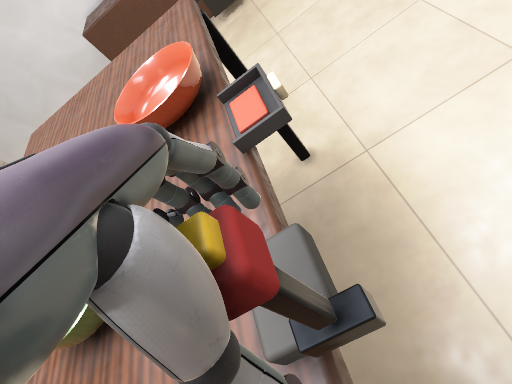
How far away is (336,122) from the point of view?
1.435m

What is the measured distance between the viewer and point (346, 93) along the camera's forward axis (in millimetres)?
1487

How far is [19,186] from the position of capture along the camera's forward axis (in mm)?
67

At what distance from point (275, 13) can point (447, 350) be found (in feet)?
7.050

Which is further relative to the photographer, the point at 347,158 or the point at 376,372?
the point at 347,158

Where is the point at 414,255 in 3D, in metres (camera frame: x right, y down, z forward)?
(0.487, 0.195, 1.000)

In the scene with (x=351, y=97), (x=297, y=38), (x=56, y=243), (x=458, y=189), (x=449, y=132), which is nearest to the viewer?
(x=56, y=243)

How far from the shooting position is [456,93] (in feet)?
3.894

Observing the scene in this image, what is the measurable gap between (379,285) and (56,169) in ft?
3.522

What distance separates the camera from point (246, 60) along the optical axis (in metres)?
2.115

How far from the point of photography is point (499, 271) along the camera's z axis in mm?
867

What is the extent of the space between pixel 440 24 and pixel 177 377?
170.1 centimetres

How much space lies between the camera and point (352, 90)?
1475 mm

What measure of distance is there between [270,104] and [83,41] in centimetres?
328.0

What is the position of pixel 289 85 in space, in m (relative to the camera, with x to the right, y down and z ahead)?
(0.179, -0.571, 1.743)

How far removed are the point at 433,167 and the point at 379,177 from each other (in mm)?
176

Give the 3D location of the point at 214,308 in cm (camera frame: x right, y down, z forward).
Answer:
(-1.2, 3.4, 9.5)

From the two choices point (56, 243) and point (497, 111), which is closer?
point (56, 243)

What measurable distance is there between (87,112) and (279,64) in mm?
1287

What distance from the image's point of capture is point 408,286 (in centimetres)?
96.8

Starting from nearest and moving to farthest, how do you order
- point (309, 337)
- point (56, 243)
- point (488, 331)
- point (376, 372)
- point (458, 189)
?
point (56, 243), point (309, 337), point (488, 331), point (376, 372), point (458, 189)

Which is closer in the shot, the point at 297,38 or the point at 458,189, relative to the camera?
the point at 458,189

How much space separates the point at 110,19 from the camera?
2.585 meters
